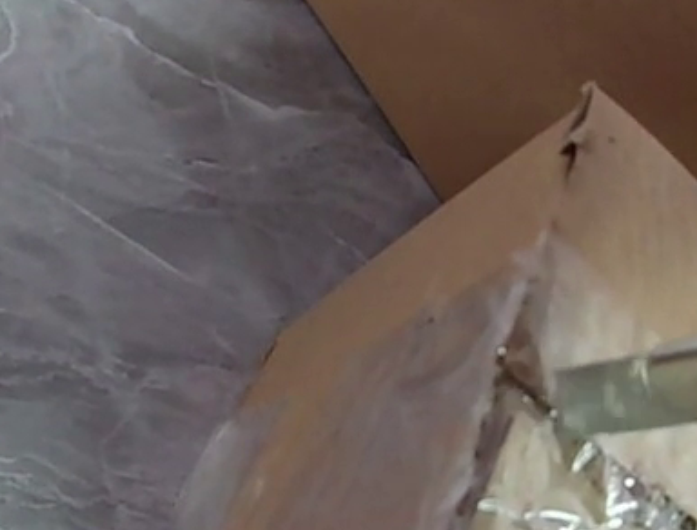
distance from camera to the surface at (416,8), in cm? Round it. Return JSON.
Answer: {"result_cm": 27}
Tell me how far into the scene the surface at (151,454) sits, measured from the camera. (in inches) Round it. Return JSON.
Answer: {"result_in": 9}
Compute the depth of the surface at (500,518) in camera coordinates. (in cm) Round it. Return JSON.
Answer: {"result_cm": 9}
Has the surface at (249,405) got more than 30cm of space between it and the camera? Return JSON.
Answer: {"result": false}
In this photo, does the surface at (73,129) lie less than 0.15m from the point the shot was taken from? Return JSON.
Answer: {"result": false}
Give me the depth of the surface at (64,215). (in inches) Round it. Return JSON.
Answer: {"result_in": 10}
